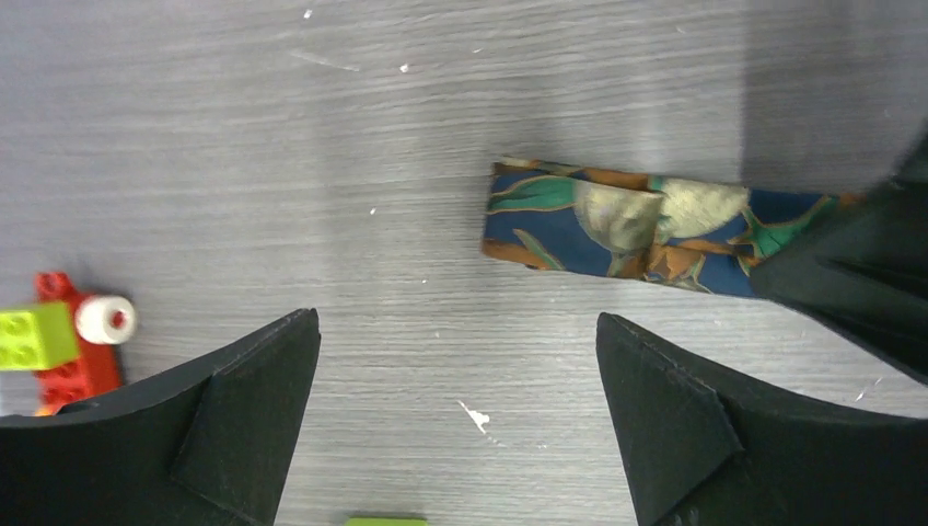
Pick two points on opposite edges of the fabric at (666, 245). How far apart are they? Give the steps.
Physical size ≈ 5.0 cm
Endpoints: (662, 283), (674, 178)
Size in the image = sqrt((674 - 662)^2 + (283 - 178)^2) = 106 px
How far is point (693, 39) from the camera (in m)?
0.211
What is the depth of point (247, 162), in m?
0.254
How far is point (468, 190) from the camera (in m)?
0.239
